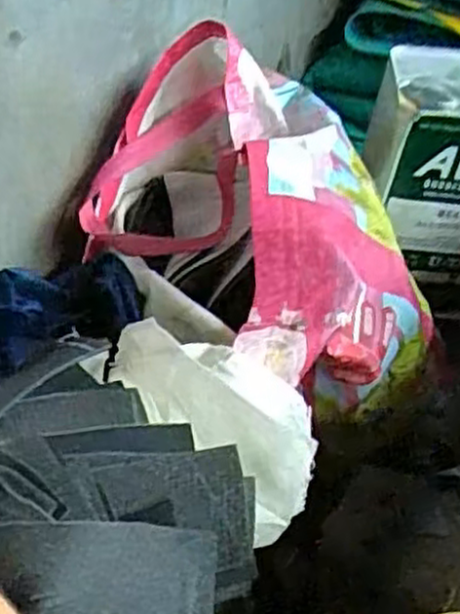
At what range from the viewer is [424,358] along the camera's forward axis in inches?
23.57

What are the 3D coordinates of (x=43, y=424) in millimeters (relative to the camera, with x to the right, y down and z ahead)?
(-104, 65, 412)

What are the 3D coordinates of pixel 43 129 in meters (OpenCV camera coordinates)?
(-0.155, -0.143, 0.653)

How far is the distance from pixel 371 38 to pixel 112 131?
40.5 cm

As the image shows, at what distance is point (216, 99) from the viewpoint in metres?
0.707

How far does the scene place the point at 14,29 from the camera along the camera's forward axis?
1.931ft

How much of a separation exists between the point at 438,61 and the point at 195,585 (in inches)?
20.76

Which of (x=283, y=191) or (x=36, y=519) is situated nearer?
(x=36, y=519)

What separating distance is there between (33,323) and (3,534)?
0.272 meters

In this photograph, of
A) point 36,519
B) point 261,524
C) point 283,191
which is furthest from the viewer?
point 283,191

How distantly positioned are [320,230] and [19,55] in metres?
0.265

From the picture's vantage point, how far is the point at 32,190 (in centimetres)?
66.9

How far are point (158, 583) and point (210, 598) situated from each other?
3.2cm

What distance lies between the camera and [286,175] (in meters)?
0.555

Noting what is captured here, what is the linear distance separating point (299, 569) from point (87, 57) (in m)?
0.461

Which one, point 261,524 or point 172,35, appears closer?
point 261,524

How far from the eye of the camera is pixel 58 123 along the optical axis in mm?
663

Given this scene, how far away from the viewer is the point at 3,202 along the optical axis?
2.144 feet

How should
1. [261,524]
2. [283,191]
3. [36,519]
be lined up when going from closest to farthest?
1. [36,519]
2. [261,524]
3. [283,191]

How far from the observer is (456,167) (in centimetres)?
69.6

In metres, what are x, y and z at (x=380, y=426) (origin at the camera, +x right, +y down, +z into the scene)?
(0.115, 0.093, 0.591)

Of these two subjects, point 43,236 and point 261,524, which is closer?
point 261,524

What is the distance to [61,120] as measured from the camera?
2.175 feet
